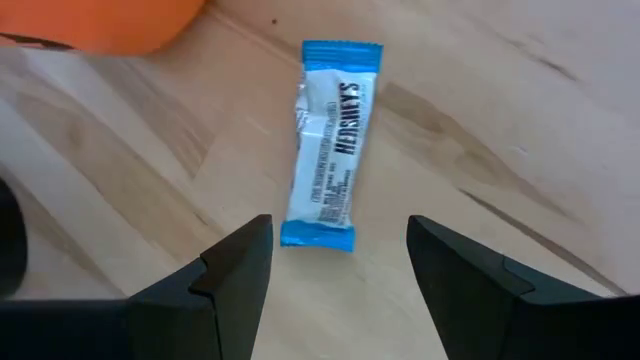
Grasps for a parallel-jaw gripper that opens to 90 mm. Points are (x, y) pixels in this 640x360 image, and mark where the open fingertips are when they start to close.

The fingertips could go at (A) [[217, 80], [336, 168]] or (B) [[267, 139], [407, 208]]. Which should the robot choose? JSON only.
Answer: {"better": "B", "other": "finger_hits_object"}

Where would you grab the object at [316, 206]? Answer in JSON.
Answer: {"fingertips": [[281, 141], [391, 154]]}

